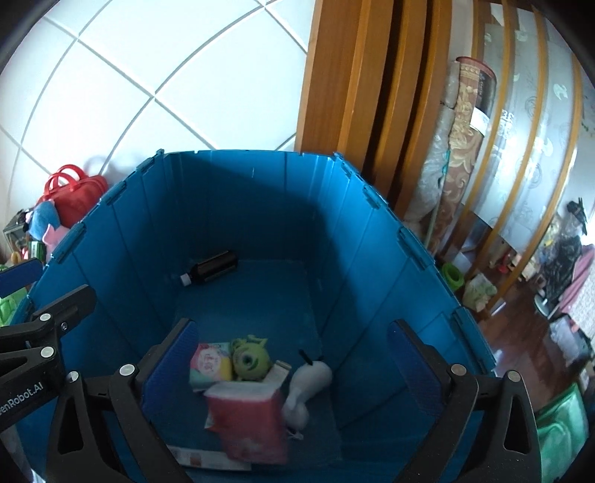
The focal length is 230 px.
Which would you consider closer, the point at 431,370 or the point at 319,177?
the point at 431,370

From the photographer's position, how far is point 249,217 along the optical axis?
529 millimetres

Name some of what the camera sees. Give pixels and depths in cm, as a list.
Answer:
- rolled patterned rug (464,130): 62.7 cm

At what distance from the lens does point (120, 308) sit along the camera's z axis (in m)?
0.251

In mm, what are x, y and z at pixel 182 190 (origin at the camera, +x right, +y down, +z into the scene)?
(-252, -144, 469)

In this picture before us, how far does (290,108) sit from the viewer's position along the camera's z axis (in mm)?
606

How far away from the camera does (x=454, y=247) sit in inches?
41.55

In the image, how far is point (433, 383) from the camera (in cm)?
6.2

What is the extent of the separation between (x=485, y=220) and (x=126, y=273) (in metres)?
1.382

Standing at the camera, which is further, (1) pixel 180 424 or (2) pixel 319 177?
(2) pixel 319 177

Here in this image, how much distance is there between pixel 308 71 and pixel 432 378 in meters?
0.667

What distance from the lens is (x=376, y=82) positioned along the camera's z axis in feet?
1.548

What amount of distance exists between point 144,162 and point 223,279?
0.325 m

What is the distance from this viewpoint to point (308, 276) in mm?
557

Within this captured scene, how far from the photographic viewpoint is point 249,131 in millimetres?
618

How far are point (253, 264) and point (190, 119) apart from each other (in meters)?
0.462

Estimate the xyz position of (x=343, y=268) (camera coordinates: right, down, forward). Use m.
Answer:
(0.085, 0.025, 0.376)

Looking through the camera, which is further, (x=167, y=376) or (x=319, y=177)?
(x=319, y=177)
